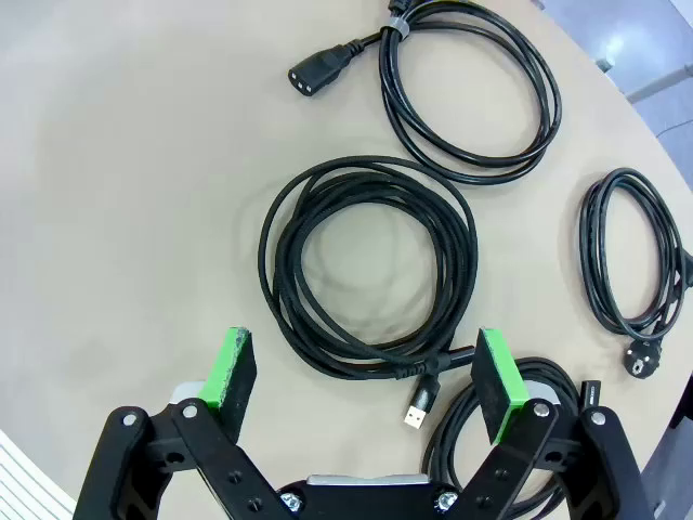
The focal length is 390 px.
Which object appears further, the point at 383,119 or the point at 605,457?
the point at 383,119

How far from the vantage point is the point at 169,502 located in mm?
225

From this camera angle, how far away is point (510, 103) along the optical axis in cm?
28.0

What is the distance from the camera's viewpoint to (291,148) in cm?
25.0

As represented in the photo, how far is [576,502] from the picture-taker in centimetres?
8.2

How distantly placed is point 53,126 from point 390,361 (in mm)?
297

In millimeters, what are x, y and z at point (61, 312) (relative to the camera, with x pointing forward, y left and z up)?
(219, 199, -30)

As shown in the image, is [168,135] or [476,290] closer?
[168,135]

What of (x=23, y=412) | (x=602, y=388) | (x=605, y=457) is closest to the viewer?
(x=605, y=457)

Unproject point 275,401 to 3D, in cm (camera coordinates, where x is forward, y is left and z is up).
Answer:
(24.2, 4.7, -8.6)

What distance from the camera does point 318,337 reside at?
23.7 cm

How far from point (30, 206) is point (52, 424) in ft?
0.527

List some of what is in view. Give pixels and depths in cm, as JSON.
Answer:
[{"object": "slimmer coil", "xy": [596, 249], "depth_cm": 27.1}, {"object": "power plug", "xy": [315, 72], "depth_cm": 23.8}]

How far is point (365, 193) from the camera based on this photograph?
24.5cm

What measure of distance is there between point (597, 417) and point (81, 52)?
1.240ft

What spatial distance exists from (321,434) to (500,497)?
19.6 centimetres

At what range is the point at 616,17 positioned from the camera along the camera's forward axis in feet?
4.645

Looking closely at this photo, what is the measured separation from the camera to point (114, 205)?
0.228 meters
